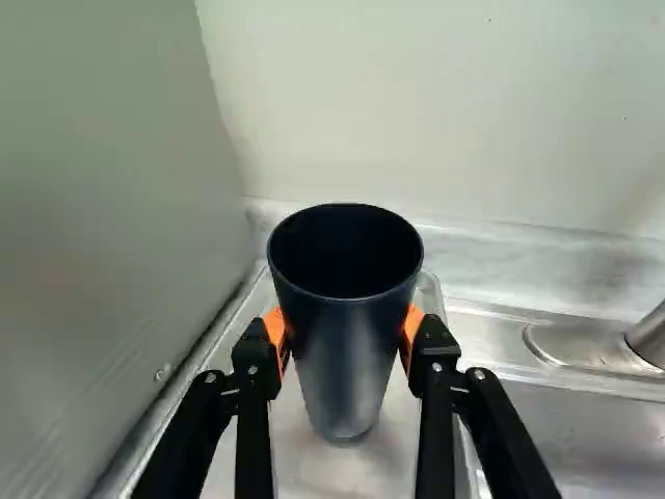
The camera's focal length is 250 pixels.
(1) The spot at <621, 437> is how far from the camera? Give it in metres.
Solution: 0.22
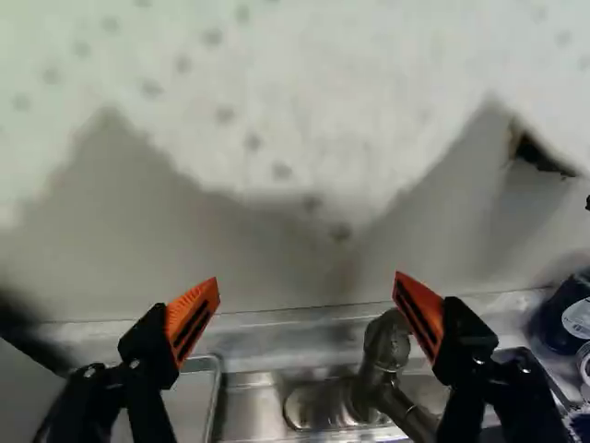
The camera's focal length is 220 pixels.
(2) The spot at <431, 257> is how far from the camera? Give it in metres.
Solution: 0.32
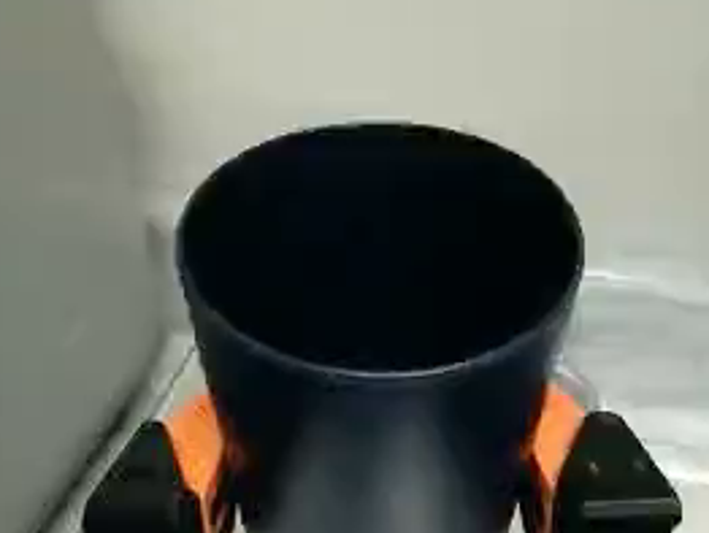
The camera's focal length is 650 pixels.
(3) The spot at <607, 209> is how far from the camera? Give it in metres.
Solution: 0.35
